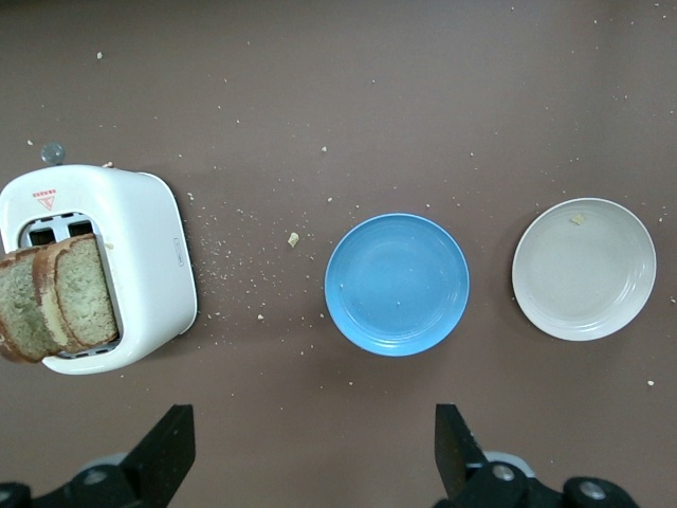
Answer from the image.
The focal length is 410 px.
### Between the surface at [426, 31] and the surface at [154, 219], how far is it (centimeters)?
43.0 cm

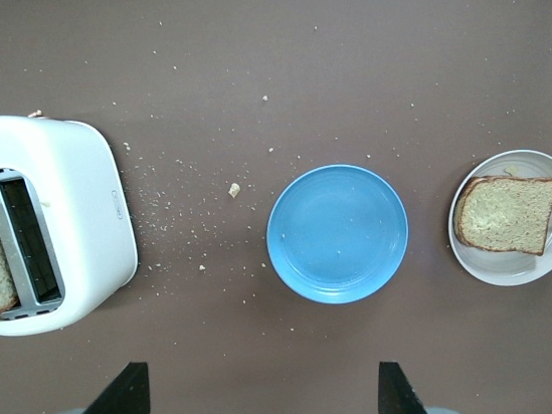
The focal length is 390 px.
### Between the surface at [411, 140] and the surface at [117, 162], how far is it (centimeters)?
40.8 cm

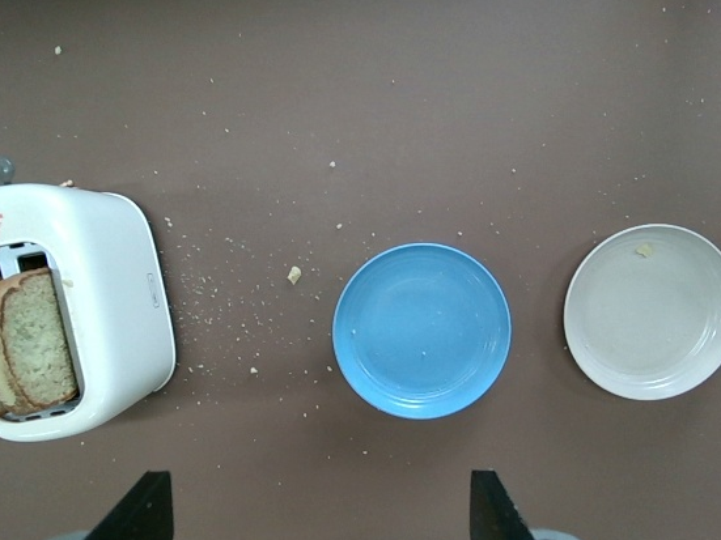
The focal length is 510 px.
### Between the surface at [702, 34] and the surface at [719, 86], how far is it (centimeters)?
6.0 cm

